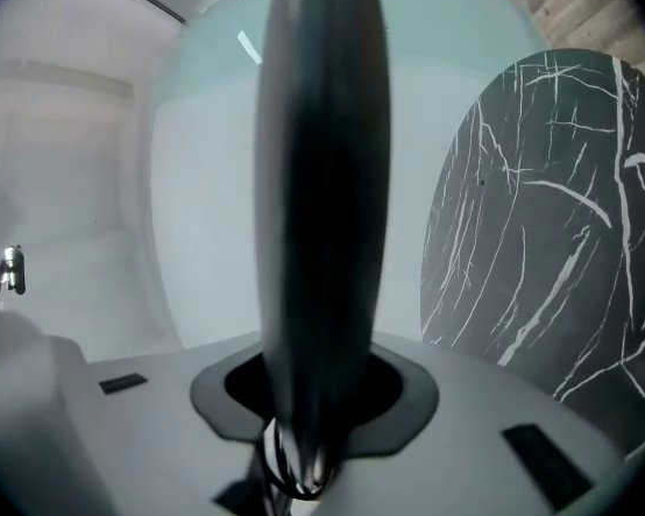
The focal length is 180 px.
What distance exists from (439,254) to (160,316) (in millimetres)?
2472

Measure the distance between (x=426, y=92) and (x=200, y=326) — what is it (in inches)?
80.66

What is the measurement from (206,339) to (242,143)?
1.534 meters

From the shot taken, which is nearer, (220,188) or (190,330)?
(220,188)

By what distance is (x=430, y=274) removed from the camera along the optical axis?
23.50 inches

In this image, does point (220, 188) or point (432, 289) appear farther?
point (220, 188)

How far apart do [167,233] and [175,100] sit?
3.066 feet

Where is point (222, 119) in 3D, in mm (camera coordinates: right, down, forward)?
(-515, -711, 673)

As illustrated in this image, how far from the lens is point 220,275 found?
0.990 meters

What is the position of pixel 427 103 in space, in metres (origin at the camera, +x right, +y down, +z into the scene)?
(0.426, -0.595, 0.485)

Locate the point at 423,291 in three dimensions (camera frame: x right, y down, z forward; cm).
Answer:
(39.3, 13.7, 64.2)

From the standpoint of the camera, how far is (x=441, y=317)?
46.8 centimetres

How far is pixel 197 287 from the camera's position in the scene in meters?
1.090

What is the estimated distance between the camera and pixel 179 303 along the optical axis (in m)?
1.241

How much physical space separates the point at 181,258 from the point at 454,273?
4.931 ft

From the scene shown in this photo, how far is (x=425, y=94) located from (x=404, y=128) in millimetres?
181

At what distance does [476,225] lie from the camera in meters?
0.344

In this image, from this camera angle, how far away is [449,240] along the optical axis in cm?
47.3

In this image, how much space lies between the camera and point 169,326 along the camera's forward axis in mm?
1482

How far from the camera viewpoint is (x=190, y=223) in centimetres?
92.2

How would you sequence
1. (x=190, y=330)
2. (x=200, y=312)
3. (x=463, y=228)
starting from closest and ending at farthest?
(x=463, y=228) → (x=200, y=312) → (x=190, y=330)

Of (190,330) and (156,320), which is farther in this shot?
(156,320)

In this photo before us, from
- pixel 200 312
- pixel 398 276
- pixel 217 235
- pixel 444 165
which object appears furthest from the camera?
pixel 200 312
